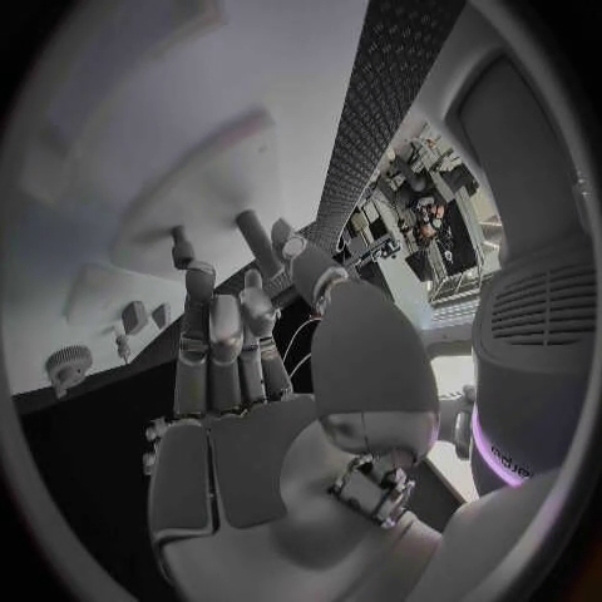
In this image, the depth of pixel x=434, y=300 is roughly 2.92 m.
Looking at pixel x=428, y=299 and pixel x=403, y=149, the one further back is pixel x=428, y=299.
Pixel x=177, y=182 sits 0.06 m from the camera.
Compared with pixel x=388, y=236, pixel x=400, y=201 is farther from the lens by 0.76 m.
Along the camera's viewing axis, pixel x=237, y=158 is 0.07 m out.
